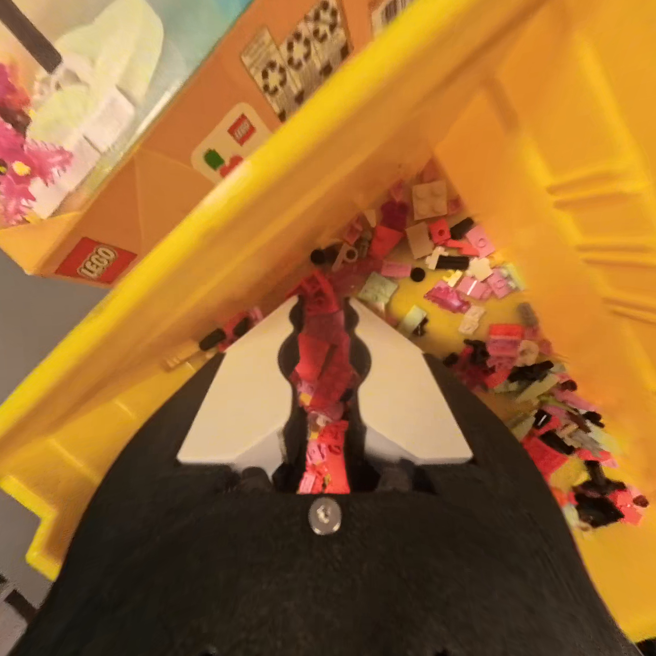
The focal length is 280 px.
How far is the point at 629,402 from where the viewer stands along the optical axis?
0.13 meters

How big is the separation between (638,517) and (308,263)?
261 millimetres

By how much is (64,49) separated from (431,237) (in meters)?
0.14

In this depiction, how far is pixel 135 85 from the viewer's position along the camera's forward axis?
79 millimetres

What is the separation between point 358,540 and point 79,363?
0.246ft

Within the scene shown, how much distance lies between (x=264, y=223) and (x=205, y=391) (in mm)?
50

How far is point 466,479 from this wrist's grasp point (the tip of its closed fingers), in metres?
0.11

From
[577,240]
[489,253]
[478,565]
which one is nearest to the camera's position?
[478,565]

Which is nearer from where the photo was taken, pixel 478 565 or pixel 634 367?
pixel 478 565

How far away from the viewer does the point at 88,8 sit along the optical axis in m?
0.07

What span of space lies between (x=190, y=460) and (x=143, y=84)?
4.08 inches

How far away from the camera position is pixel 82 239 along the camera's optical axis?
0.325 ft

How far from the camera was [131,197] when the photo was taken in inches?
3.81

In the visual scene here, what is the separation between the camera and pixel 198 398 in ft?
0.26

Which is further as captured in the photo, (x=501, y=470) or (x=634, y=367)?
(x=634, y=367)

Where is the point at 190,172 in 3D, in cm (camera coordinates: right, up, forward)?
(-5.0, 5.7, 10.1)

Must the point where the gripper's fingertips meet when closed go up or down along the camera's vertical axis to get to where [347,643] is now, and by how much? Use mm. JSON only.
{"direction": "down", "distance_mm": 58}

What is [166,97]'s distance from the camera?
80 millimetres

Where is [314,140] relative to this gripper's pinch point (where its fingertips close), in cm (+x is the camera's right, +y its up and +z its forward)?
(-0.3, 1.8, -10.3)

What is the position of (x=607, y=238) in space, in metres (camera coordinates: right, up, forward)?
(0.085, 0.027, 0.084)

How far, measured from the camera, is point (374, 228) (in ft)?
0.46

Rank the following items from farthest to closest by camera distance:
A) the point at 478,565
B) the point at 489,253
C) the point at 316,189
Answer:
the point at 489,253 > the point at 316,189 > the point at 478,565

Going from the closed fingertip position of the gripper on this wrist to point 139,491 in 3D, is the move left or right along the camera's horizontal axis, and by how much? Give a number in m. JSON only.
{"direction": "left", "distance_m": 0.039}

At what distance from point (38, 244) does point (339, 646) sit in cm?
13.7

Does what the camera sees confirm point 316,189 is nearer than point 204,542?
No

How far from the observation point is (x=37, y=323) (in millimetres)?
177

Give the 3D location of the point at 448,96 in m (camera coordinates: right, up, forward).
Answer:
(0.032, 0.062, 0.074)
